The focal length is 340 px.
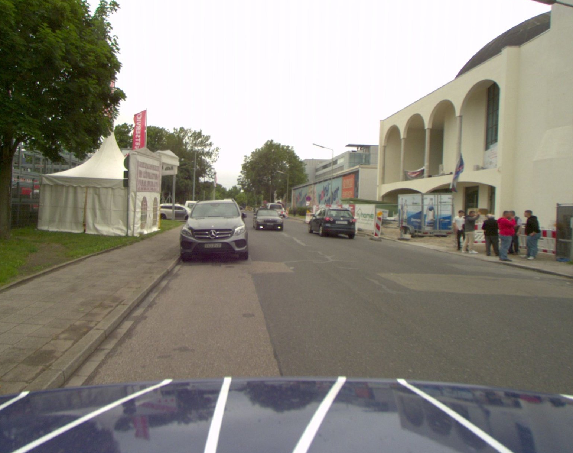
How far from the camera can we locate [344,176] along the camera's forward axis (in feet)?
173

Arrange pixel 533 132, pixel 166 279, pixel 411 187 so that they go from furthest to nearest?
pixel 411 187
pixel 533 132
pixel 166 279

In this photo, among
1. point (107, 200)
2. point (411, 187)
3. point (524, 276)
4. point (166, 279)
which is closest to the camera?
point (166, 279)

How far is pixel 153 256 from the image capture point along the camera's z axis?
9.80m

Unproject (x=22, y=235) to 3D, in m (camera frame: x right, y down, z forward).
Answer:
(-10.02, 0.37, 11.28)

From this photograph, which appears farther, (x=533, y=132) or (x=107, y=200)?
(x=533, y=132)

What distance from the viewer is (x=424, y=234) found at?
20.5 meters

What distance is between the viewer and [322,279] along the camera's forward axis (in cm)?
788

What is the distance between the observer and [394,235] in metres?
23.7

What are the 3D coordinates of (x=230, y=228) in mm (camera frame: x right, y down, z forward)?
(-1590, 59, 9075)

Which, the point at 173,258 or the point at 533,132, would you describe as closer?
the point at 173,258

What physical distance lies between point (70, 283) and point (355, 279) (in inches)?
238

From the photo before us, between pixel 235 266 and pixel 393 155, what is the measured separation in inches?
1364

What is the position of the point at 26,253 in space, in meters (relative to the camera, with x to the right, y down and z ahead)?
(-7.01, 0.74, 8.05)

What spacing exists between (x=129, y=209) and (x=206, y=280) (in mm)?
6987

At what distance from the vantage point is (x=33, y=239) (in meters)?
10.7

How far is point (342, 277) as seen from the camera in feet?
26.7

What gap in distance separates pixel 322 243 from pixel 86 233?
32.8 ft

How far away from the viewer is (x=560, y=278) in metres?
11.1

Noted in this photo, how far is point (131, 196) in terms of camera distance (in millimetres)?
12723

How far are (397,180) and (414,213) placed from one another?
20.2 metres

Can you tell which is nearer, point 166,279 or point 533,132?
point 166,279

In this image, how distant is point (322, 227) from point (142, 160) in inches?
582
